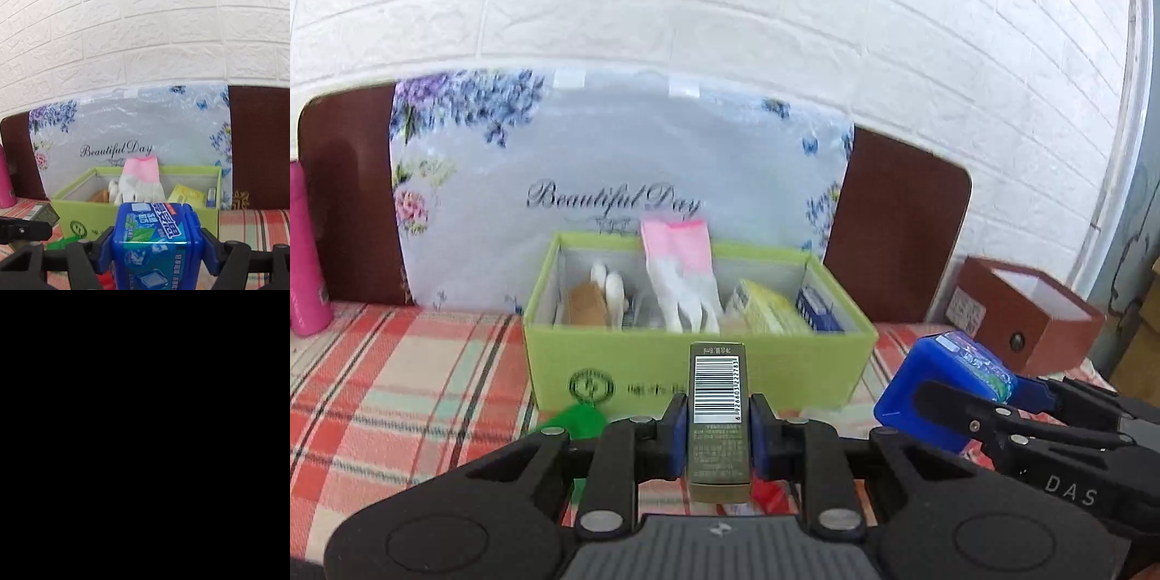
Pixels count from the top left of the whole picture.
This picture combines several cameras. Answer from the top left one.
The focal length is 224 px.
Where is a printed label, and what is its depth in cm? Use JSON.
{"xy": [156, 240], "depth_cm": 11.4}
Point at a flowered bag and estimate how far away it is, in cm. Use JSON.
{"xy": [126, 133], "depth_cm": 44.7}
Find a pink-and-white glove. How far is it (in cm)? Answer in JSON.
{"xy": [142, 180], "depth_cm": 42.2}
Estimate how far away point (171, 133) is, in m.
0.422
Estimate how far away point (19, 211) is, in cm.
51.1
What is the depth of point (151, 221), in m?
0.130
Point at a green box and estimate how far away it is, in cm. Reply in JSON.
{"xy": [83, 210], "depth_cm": 33.9}
